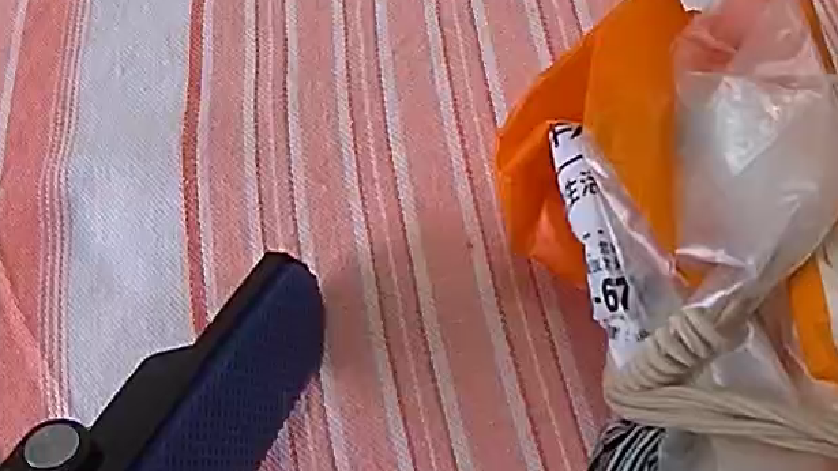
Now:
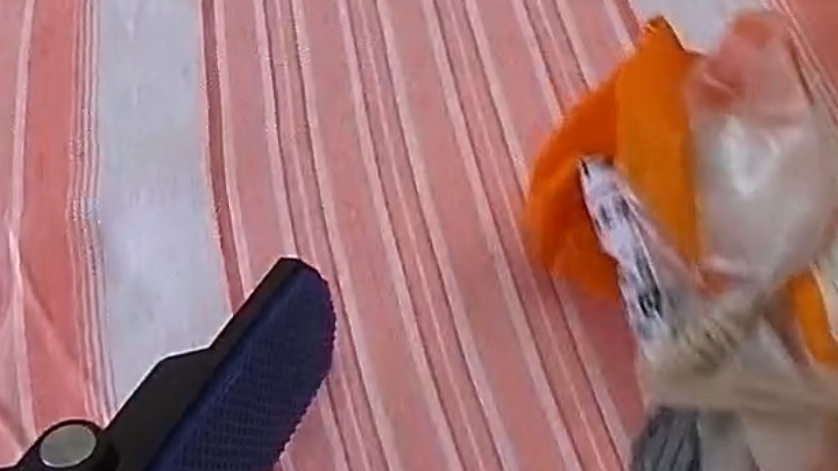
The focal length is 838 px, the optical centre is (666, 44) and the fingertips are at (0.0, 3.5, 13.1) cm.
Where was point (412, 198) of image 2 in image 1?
[387, 174]
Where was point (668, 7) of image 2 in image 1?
out of view
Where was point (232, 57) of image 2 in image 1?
[218, 26]
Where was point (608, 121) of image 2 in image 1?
[581, 82]
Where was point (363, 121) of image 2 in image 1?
[343, 92]
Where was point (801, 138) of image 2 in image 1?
[807, 105]
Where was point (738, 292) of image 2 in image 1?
[720, 287]
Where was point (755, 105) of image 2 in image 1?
[754, 66]
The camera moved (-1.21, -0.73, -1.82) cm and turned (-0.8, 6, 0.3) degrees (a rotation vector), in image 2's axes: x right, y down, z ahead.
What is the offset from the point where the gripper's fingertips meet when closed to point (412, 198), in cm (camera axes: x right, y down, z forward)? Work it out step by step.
In image 1: (387, 174)
Lens distortion: small
Without the rotation = (387, 174) rotated by (0.8, -6, -0.3) degrees = (287, 169)
Parallax in x = 287 − 412 = -125 px
Pixels from centre = 287 − 666 = -379 px
Depth = (focal length × move right − pixels from centre × move ahead) / parallax = (838 × (-1.21) − (-379) × (-1.82)) / (-125) = (-1013.98 − 689.78) / (-125) = -1703.76 / (-125) = 13.6 cm
Right of the camera ≈ -4.3 cm
Down from the camera ≈ 2.6 cm
Offset = (right, down, depth) − fingertips = (-4.3, 2.6, 13.6) − (0.0, 3.5, 13.1) = (-4.3, -0.9, 0.5) cm
Between the fingers? maybe
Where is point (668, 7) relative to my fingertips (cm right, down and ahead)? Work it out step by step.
In image 1: out of view, so can't triangulate
Depth by eye ≈ 16.4 cm
Right of the camera = (x − centre x) × depth / focal length = (668 − 666) × 16.4 / 838 = 0.0 cm
Down from the camera = (y − centre y) × depth / focal length = (7 − 44) × 16.4 / 838 = -0.7 cm
Offset = (right, down, depth) − fingertips = (0.0, -0.7, 16.4) − (0.0, 3.5, 13.1) = (0.0, -4.2, 3.3) cm
Between the fingers? no
